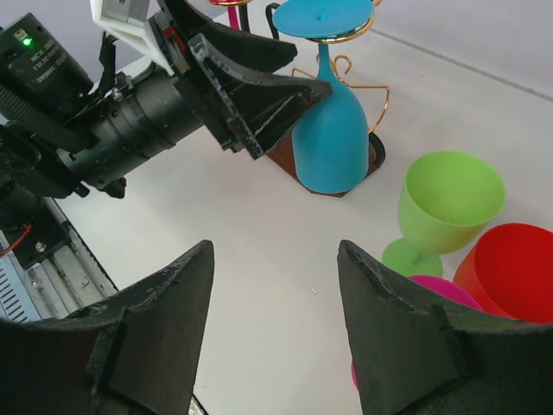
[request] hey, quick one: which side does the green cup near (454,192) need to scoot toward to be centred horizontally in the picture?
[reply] left
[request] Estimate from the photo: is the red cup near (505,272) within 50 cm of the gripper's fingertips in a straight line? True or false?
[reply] true
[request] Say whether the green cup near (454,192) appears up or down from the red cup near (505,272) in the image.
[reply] up
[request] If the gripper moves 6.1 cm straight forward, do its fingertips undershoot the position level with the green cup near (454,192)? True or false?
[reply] true
